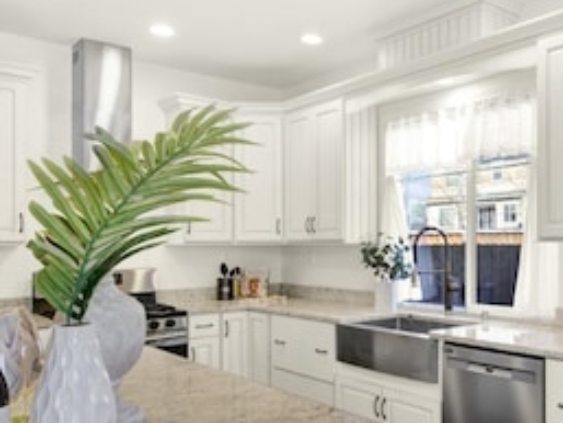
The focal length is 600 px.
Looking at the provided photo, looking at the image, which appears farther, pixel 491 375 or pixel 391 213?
pixel 391 213

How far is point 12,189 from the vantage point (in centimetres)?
419

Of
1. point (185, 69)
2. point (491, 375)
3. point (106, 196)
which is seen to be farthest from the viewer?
point (185, 69)

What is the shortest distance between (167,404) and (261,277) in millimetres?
3387

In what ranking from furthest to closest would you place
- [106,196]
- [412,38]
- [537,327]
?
[412,38] > [537,327] > [106,196]

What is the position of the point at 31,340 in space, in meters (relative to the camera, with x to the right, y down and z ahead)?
(-0.54, 0.30, 1.56)

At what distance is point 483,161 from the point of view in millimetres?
3471

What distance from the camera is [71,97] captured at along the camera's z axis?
4.55 meters

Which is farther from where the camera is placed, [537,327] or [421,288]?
[421,288]

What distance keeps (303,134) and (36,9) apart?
5.66 feet

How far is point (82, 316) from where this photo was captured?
135 centimetres

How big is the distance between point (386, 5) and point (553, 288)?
1852 mm

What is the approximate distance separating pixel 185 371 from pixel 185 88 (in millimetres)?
3319

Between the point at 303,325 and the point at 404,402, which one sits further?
the point at 303,325

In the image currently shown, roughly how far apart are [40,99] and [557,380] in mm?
3624

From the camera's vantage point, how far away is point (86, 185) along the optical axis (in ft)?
4.16

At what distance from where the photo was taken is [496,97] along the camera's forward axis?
332 cm

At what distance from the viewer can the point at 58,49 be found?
4593 mm

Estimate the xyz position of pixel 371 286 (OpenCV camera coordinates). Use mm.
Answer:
(672, 541, 4296)

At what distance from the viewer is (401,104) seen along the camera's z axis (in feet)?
13.4

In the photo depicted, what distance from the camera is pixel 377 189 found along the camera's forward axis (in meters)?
4.23

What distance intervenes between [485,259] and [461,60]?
46.4 inches

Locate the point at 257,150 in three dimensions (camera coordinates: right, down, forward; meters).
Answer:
(-0.12, -0.45, 4.72)
